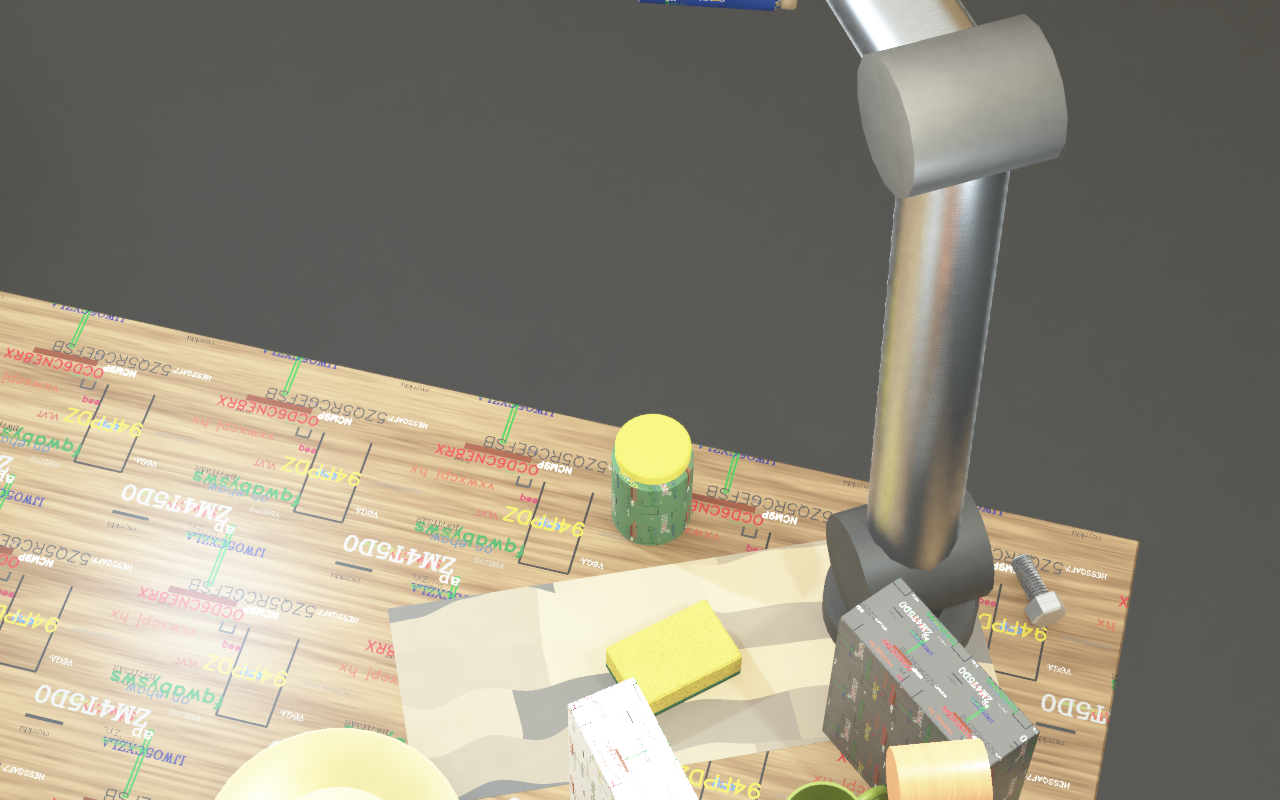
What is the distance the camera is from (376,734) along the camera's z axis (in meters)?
2.289

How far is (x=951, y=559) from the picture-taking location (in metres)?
2.255

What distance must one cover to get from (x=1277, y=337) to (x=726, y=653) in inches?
54.56

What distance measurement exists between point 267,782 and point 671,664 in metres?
0.370

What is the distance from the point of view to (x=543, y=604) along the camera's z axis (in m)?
2.386

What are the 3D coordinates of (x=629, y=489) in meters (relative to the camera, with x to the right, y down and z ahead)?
(-0.009, 0.081, 2.345)

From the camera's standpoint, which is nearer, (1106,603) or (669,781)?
(669,781)

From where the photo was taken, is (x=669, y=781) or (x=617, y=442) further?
(x=617, y=442)

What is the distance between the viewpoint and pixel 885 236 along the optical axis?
138.59 inches

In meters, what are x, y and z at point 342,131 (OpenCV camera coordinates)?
(-0.414, -0.373, 3.610)

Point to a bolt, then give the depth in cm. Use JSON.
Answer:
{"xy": [1037, 594], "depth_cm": 237.2}

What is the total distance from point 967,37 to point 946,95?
0.183 ft

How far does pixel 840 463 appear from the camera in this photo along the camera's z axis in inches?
130.63

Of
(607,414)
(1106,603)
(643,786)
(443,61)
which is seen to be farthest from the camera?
(443,61)

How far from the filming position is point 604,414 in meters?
3.355

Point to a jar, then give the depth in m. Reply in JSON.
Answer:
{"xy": [652, 480], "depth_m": 2.325}

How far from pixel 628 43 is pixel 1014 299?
68.2 cm

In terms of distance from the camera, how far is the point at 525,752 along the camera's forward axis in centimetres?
230.3

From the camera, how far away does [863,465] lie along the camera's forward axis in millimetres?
3317
